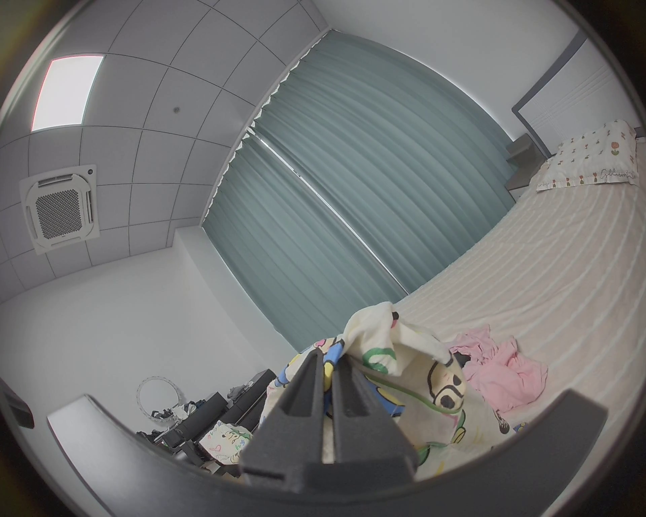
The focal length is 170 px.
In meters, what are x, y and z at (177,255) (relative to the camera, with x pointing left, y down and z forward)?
(2.252, -0.043, 2.222)

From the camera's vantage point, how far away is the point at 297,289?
197.0 cm

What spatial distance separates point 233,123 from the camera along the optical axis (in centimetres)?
156.7

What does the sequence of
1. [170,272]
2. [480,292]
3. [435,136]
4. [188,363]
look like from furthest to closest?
1. [170,272]
2. [188,363]
3. [435,136]
4. [480,292]

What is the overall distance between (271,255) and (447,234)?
1.81m

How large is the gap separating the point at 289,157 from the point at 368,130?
2.712ft

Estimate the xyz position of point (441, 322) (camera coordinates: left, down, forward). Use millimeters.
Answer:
(-530, 283, 650)

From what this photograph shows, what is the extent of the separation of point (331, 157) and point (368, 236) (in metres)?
0.80

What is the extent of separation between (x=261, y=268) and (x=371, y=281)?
4.446 ft

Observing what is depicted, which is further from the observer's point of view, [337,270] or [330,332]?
[330,332]

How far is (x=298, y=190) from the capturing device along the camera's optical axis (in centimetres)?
167.1

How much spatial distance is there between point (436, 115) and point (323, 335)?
249.0 centimetres

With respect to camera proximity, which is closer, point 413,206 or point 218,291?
point 413,206

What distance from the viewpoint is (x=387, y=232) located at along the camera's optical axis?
1436 mm

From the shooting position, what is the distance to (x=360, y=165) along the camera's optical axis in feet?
4.54

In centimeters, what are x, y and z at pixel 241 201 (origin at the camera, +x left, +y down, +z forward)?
(102.3, -72.6, 202.6)

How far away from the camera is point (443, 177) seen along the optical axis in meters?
1.14

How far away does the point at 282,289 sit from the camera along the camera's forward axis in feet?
6.76

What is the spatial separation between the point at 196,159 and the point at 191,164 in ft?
0.29

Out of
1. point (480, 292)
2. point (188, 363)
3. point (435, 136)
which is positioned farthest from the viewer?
point (188, 363)

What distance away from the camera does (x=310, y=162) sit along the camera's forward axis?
61.10 inches

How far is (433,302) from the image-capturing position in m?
0.85
